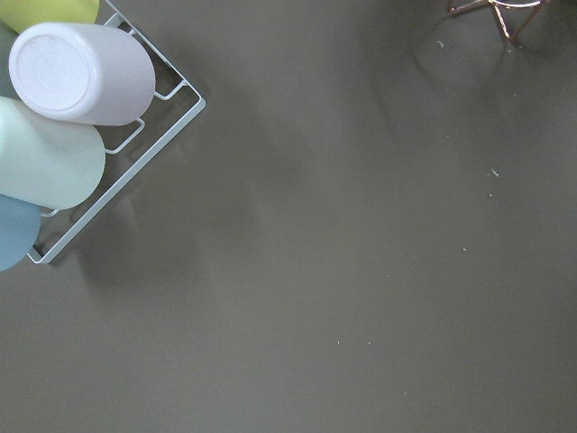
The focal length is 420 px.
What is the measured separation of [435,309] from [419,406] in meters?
0.084

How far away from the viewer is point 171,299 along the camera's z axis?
399 millimetres

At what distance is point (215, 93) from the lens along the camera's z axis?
1.341 ft

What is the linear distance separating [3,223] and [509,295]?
405 millimetres

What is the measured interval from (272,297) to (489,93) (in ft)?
0.880

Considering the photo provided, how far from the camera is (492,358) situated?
1.169 ft

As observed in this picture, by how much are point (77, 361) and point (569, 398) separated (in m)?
0.443

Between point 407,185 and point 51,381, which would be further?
point 51,381

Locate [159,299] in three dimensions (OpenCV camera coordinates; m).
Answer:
(-0.124, 0.076, 0.400)

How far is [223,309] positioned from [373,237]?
15.4cm

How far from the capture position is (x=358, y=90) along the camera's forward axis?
1.280 ft

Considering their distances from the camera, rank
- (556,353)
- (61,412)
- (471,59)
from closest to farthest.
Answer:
(556,353) < (471,59) < (61,412)

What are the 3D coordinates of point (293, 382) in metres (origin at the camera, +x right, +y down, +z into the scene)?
(0.004, 0.147, 0.377)

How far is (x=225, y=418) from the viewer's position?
38.3 centimetres

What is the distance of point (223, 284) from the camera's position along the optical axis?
1.290 ft

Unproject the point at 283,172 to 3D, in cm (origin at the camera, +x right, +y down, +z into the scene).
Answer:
(-0.5, -4.3, 39.4)

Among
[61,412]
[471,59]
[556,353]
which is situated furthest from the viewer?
[61,412]

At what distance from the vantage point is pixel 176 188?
40.7 centimetres

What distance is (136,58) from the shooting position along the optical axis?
0.298 m

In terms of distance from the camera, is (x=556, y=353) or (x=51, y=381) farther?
(x=51, y=381)

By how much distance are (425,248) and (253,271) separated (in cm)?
15.6

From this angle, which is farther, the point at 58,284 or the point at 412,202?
the point at 58,284

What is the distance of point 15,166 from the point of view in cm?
26.6
